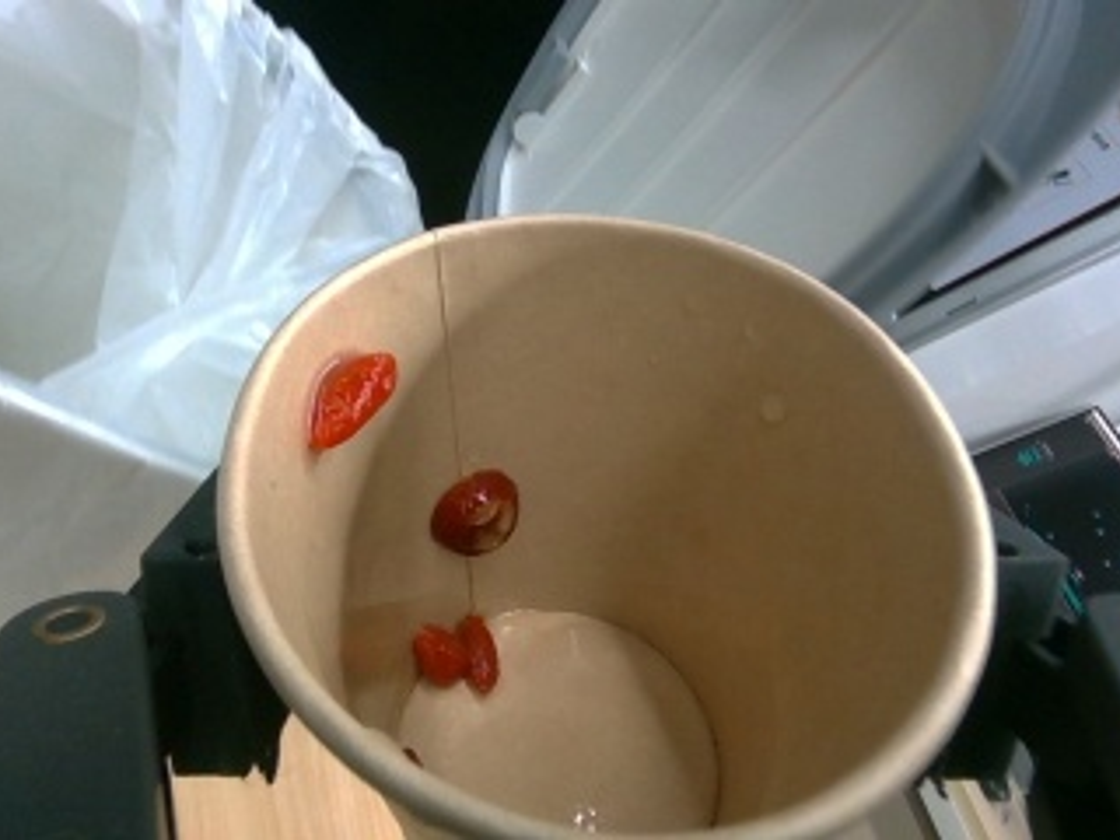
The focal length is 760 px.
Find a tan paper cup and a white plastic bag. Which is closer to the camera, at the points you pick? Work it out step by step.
Tan paper cup: pixel (733, 593), depth ≈ 11.2 cm
White plastic bag: pixel (68, 180), depth ≈ 27.3 cm
Comparison: 11.2 < 27.3
Answer: tan paper cup
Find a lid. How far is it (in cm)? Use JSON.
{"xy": [831, 131], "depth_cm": 15.8}
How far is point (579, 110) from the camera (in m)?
0.261
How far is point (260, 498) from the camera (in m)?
0.072
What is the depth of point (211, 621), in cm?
7.2
